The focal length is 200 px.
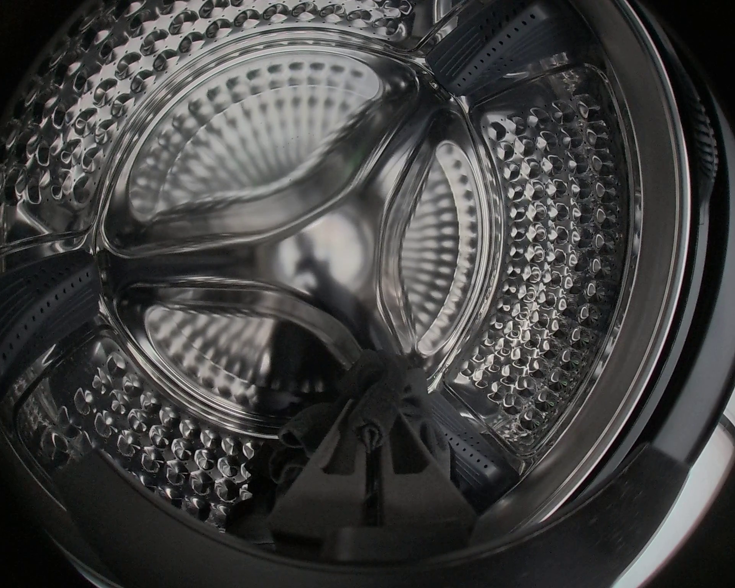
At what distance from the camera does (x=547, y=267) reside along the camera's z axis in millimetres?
190

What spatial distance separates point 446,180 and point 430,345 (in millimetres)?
236

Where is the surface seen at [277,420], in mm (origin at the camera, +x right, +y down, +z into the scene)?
(-122, 173, 228)

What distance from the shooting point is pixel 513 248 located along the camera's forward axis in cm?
23.2

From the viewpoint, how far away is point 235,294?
16.1 centimetres

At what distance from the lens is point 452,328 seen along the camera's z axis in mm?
300

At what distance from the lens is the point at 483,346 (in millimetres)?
268

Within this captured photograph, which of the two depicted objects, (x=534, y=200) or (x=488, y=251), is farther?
(x=488, y=251)

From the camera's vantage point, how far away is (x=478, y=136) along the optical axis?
19.7 cm

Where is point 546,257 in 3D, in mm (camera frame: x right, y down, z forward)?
(217, -45, 190)

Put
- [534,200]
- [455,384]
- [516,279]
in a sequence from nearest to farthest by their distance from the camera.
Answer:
[534,200] → [516,279] → [455,384]

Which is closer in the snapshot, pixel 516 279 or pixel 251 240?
pixel 251 240

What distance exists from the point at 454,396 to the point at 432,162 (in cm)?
32.5

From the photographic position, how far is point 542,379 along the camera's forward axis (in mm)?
183

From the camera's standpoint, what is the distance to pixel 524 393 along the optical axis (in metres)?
0.198

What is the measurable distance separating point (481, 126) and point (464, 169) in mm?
65

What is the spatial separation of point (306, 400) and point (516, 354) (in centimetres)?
28.4

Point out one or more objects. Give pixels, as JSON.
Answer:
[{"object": "dark garment", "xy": [307, 447]}]
